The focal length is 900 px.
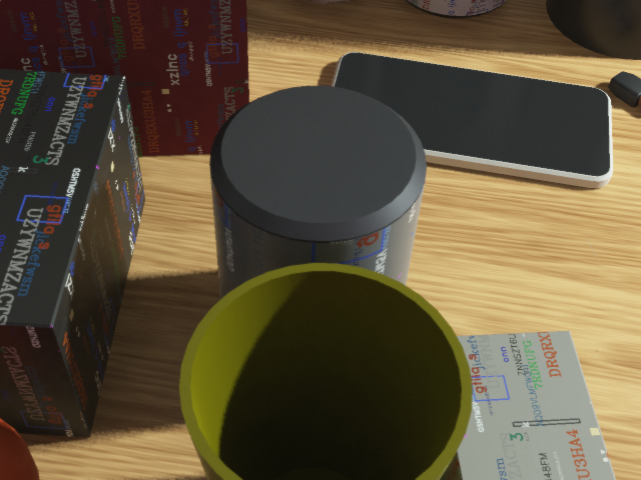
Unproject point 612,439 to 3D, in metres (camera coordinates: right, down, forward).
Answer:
(0.117, 0.080, 0.361)

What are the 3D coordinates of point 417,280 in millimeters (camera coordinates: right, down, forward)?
(44, 18, 409)

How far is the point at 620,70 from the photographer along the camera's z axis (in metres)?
0.51

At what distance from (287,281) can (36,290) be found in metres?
0.09

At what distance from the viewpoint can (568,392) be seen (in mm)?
320

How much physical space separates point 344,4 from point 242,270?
0.913 feet

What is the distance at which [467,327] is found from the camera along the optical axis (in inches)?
15.49

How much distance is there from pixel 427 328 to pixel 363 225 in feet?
0.14

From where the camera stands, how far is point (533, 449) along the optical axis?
12.00 inches

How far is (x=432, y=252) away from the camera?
42.0 cm

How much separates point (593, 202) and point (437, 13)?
0.16m

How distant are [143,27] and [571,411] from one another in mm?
238

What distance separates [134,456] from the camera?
34.9 centimetres

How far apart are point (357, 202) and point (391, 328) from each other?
0.139 ft

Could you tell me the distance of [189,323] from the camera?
389 millimetres

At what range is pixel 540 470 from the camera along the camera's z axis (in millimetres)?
300

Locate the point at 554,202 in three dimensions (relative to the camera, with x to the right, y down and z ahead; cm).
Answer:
(11.5, -1.8, 44.3)

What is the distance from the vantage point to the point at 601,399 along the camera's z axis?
0.37 m
